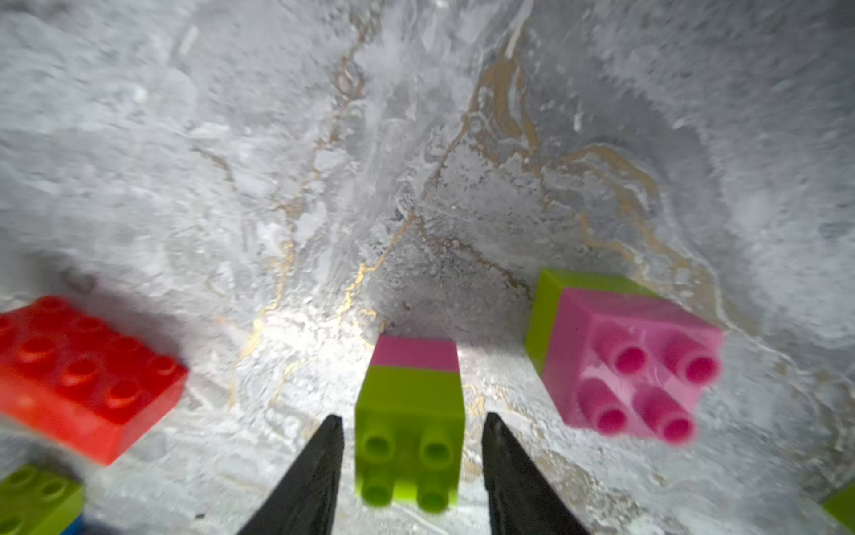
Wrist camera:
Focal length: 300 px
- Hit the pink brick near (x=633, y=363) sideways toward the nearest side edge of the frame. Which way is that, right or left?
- right
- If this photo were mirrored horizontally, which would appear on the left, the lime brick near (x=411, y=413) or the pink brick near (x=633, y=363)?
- the pink brick
